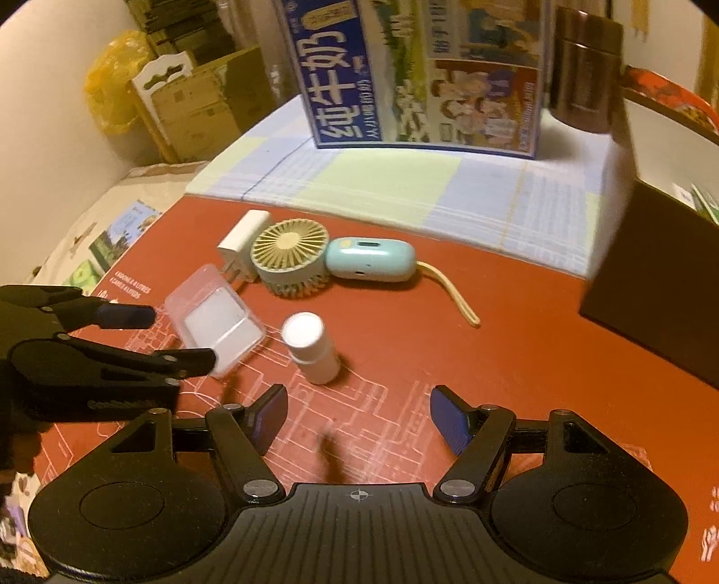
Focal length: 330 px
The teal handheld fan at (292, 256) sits 24.6 cm from the camera.
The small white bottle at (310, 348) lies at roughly 18.5 cm from the camera.
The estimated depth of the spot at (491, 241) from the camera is 26.5 cm.
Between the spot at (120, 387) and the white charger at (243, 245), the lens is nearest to the spot at (120, 387).
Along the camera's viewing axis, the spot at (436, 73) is 27.8 cm out.
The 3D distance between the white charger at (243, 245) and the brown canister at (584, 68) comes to 49.8 cm.
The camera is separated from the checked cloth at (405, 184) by 32.8 cm.
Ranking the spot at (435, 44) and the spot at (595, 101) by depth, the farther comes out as the spot at (595, 101).
